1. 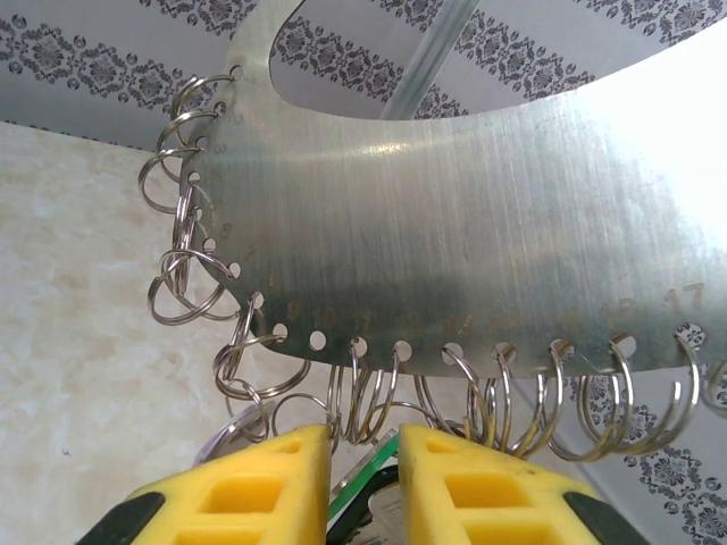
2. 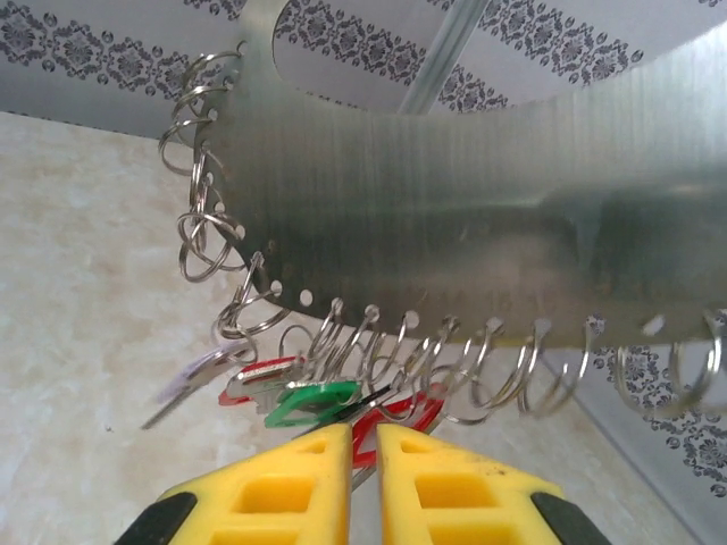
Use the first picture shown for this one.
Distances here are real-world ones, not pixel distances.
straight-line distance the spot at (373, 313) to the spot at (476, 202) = 1.2 inches
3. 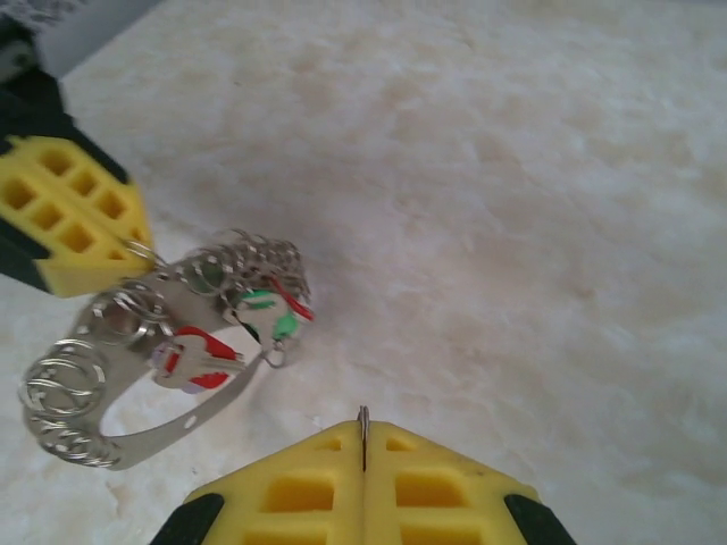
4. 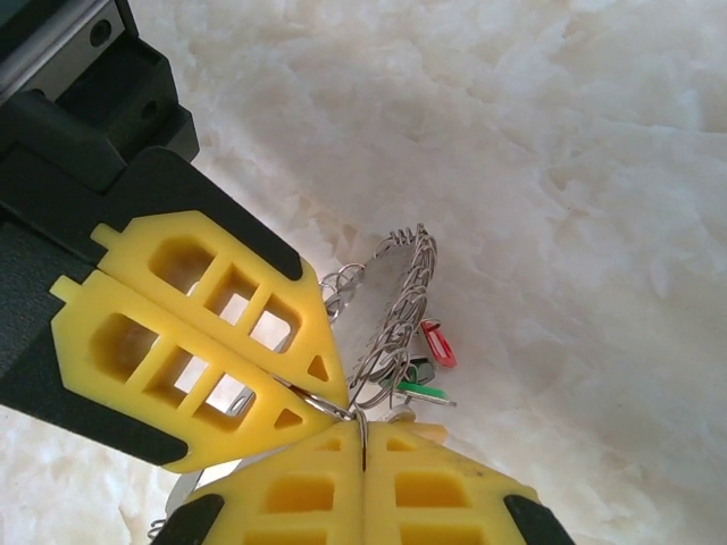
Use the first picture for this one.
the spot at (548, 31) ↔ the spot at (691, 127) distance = 28.0 inches
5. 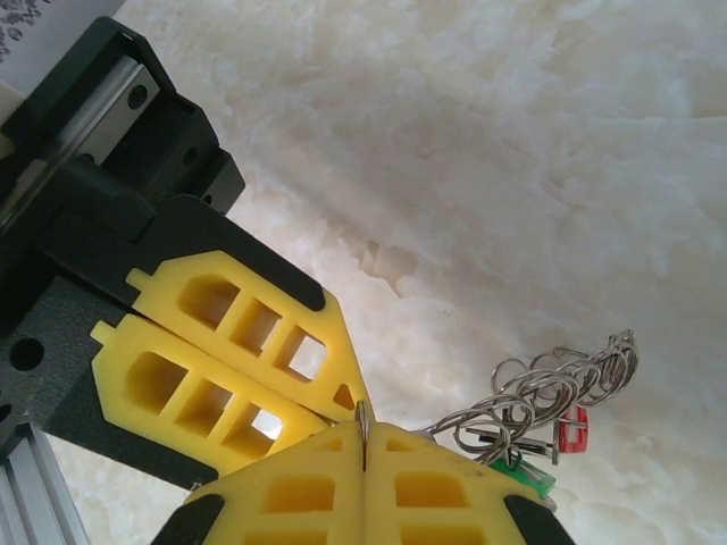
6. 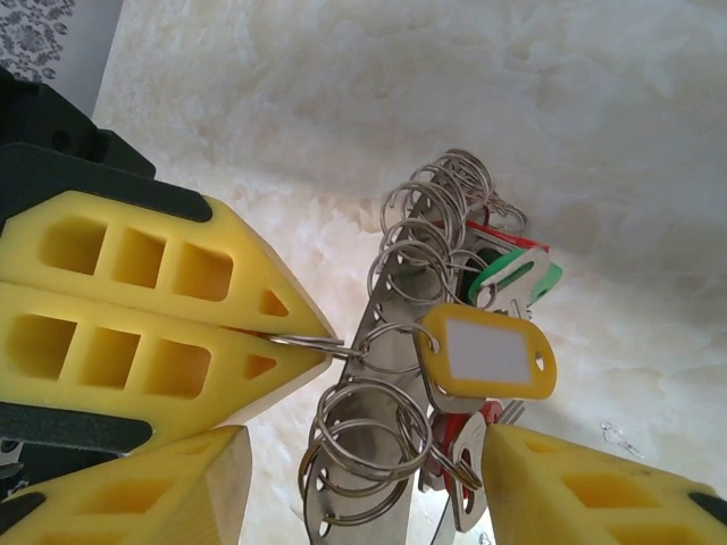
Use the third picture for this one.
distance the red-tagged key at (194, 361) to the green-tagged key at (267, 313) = 1.9 inches
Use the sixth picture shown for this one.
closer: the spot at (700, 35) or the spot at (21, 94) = the spot at (21, 94)
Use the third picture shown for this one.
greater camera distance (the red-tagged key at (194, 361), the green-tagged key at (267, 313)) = the green-tagged key
